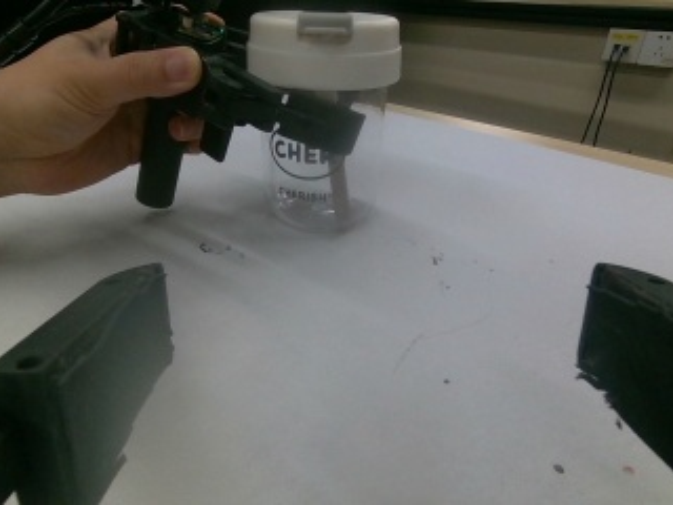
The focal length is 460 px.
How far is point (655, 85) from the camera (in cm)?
121.9
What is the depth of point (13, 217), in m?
0.296
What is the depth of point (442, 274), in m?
0.239
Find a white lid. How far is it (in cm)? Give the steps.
Position in the image: (327, 51)
Endpoints: (247, 50), (400, 50)
Apparent size = 400 - 247 = 153 px
Actual size ≈ 7.6 cm
Depth = focal length × actual size / apparent size = 460 × 7.6 / 153 = 22.8 cm
